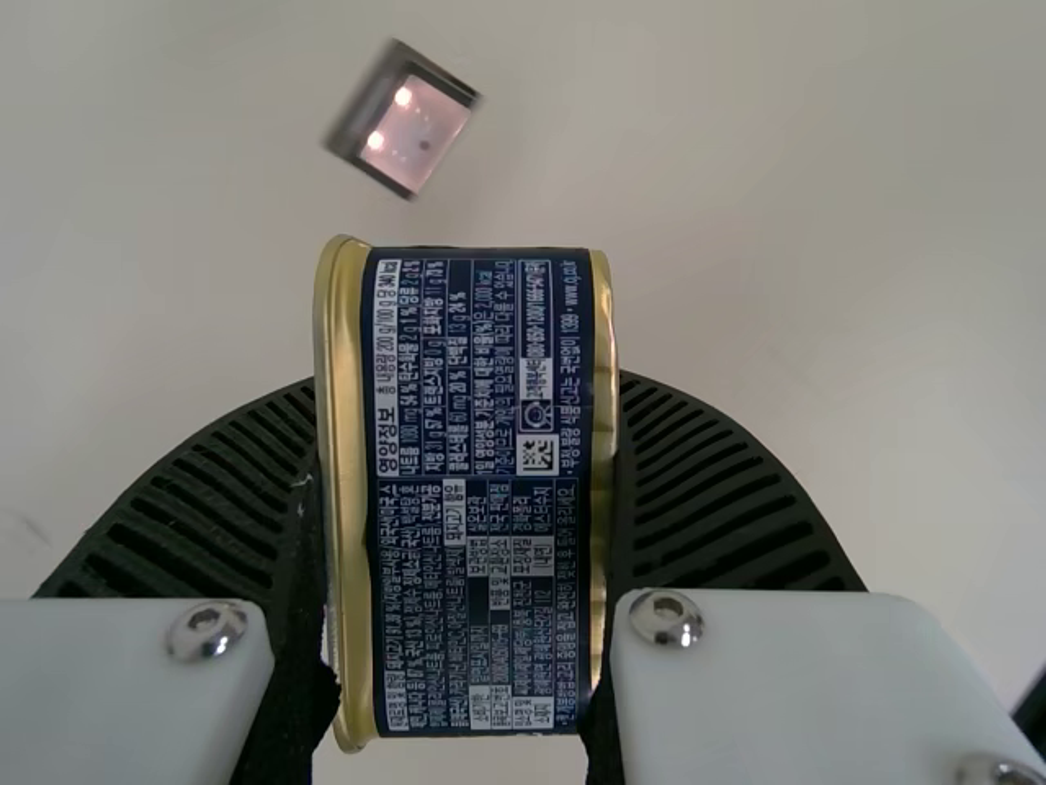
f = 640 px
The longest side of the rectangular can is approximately 3 inches.
